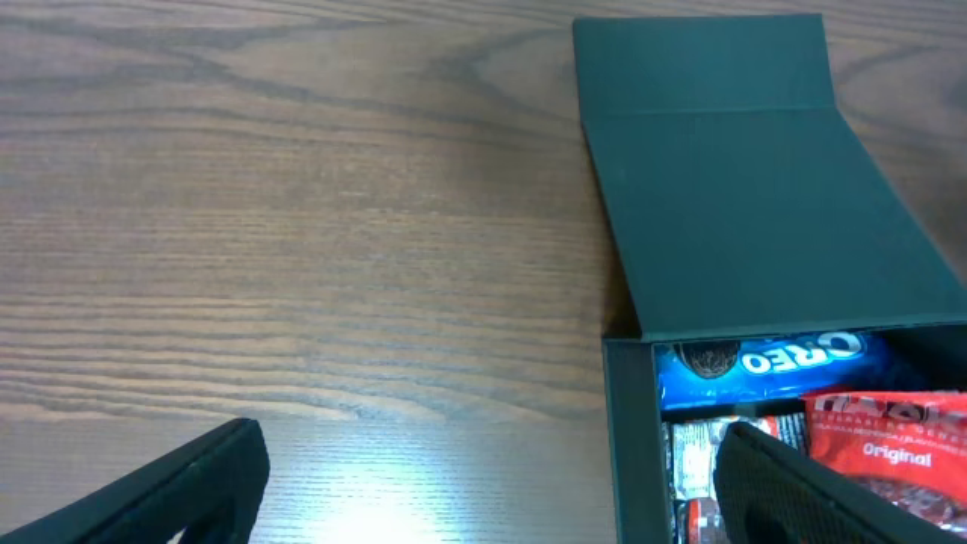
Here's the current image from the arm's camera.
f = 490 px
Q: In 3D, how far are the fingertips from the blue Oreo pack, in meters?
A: 0.259
